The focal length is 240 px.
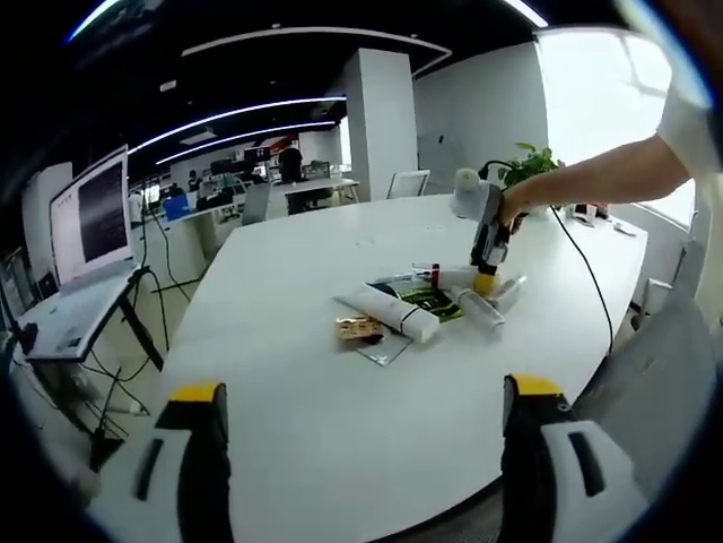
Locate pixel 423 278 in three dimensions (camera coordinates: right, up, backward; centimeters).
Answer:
(10.6, -1.5, -43.6)

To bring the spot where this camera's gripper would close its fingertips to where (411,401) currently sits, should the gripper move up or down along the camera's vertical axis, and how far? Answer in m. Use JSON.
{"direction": "down", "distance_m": 0.088}

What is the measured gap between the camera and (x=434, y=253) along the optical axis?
0.560 meters

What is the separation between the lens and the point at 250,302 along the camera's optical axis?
0.424m

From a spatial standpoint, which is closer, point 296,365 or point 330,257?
point 296,365

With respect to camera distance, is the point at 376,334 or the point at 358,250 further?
the point at 358,250

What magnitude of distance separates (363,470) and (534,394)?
16.9 centimetres

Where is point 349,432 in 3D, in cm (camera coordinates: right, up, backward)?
(-1.6, -15.9, -19.5)

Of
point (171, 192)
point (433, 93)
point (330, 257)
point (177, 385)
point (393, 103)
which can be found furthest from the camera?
point (171, 192)

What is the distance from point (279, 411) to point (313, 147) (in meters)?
6.210

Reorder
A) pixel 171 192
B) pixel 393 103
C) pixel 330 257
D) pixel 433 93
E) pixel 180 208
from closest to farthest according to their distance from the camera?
pixel 330 257, pixel 180 208, pixel 393 103, pixel 433 93, pixel 171 192

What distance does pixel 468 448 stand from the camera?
0.162 meters

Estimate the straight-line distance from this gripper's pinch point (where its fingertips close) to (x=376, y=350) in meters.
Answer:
0.183

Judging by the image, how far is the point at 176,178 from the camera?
4389mm

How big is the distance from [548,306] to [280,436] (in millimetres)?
444

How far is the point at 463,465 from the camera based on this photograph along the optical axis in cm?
14.7

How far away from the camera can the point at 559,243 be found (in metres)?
0.573

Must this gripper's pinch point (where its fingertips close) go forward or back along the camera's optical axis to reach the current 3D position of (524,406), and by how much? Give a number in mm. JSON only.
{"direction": "back", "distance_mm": 57}

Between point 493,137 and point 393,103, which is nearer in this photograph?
point 493,137

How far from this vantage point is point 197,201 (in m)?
2.073

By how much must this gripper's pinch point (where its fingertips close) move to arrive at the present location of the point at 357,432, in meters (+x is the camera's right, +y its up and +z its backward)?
(-0.006, -0.108, -0.071)

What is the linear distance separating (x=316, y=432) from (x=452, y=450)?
0.133m

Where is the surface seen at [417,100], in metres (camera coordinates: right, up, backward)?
(0.874, 2.898, -3.233)

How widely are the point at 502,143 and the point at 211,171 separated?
560.4 centimetres

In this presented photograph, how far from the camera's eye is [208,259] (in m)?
2.545

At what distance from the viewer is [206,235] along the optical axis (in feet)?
8.051

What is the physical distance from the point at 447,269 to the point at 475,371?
0.196 m
